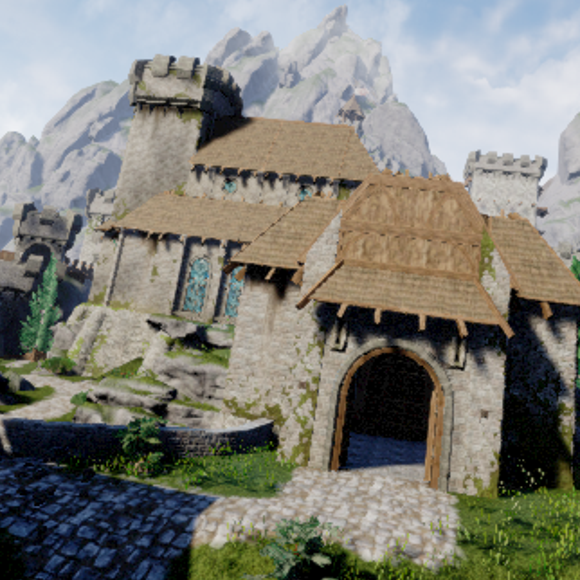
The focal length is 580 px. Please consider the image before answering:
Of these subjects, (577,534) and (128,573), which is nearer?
(128,573)

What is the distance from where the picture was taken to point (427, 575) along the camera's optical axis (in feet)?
40.4

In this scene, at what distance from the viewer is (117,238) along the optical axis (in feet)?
152

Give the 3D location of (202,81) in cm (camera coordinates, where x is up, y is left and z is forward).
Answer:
(1703, 707, 4513)

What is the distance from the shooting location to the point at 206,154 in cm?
4563

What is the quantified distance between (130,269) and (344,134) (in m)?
19.6

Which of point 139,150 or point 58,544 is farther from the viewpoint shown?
point 139,150

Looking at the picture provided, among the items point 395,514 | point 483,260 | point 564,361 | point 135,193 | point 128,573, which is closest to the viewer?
point 128,573

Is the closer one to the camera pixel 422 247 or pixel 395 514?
pixel 395 514

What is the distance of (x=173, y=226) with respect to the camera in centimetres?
4211

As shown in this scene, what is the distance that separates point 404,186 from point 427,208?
103cm

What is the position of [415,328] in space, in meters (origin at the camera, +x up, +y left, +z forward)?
(-1.05, -3.88, 17.94)

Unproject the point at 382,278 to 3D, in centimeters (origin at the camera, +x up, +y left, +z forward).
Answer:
(48, -293, 1800)

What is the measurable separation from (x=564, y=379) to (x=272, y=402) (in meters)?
10.1

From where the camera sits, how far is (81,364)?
135 ft

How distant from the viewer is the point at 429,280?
58.5ft

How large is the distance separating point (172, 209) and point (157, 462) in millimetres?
29731

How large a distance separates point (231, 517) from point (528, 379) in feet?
38.3

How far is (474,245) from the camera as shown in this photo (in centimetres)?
1774

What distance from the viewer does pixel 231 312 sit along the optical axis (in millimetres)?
41023

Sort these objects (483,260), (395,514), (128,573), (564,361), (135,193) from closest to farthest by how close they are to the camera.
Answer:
1. (128,573)
2. (395,514)
3. (483,260)
4. (564,361)
5. (135,193)

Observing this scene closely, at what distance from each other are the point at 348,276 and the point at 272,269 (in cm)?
419

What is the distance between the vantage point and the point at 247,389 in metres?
21.9
